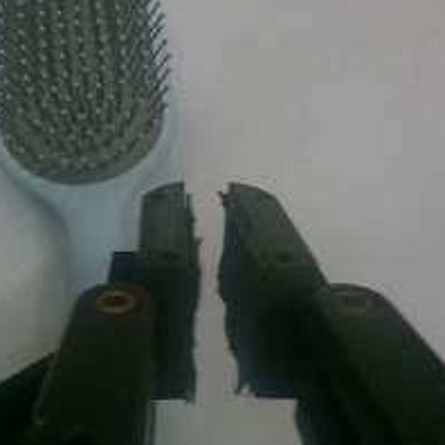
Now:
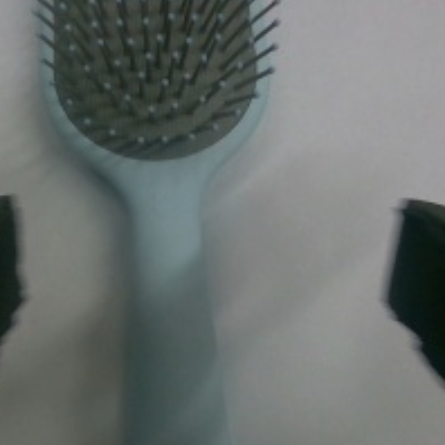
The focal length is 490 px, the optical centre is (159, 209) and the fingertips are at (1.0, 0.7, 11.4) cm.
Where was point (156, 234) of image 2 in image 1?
[87, 244]
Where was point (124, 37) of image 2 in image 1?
[50, 86]
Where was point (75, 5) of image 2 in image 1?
[11, 66]
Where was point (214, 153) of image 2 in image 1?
[132, 176]
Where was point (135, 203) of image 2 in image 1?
[69, 221]
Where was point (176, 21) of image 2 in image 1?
[89, 72]
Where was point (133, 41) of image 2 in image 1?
[56, 89]
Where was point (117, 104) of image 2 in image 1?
[50, 141]
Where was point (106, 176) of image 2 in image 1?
[45, 202]
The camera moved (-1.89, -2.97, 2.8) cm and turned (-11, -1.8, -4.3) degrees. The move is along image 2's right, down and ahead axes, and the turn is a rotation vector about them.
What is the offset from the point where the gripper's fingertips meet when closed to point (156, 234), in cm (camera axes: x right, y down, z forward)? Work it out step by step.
In image 1: (87, 244)
Lens distortion: small
Corrected for the turn = (87, 244) rotated by (11, 1.8, 4.3) degrees = (103, 145)
Shift in y = 145 − 234 = -89 px
Pixels from centre = 145 − 209 = -64 px
Depth = (focal length × move down − pixels from centre × move ahead) ÷ shift = (490 × (-2.97) − (-64) × 2.8) ÷ (-89) = (-1455.3 − (-179.2)) ÷ (-89) = -1276.1 ÷ (-89) = 14.3 cm
Right of the camera = (x − centre x) × depth ÷ focal length = (156 − 159) × 14.3 ÷ 490 = -0.1 cm
Down from the camera = (y − centre y) × depth ÷ focal length = (234 − 209) × 14.3 ÷ 490 = 0.7 cm
Offset = (right, down, depth) − fingertips = (-0.1, 0.7, 14.3) − (1.0, 0.7, 11.4) = (-1.1, 0.0, 2.9) cm
Between the fingers? no
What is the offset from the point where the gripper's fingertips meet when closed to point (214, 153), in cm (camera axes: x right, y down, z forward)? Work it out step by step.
In image 1: (132, 176)
Lens distortion: small
Corrected for the turn = (132, 176) rotated by (11, 1.8, 4.3) degrees = (153, 78)
Shift in y = 78 − 153 = -75 px
Pixels from centre = 78 − 209 = -131 px
Depth = (focal length × move down − pixels from centre × move ahead) ÷ shift = (490 × (-2.97) − (-131) × 2.8) ÷ (-75) = (-1455.3 − (-366.8)) ÷ (-75) = -1088.5 ÷ (-75) = 14.5 cm
Right of the camera = (x − centre x) × depth ÷ focal length = (214 − 159) × 14.5 ÷ 490 = 1.6 cm
Down from the camera = (y − centre y) × depth ÷ focal length = (153 − 209) × 14.5 ÷ 490 = -1.7 cm
Offset = (right, down, depth) − fingertips = (1.6, -1.7, 14.5) − (1.0, 0.7, 11.4) = (0.6, -2.4, 3.1) cm
Between the fingers? no
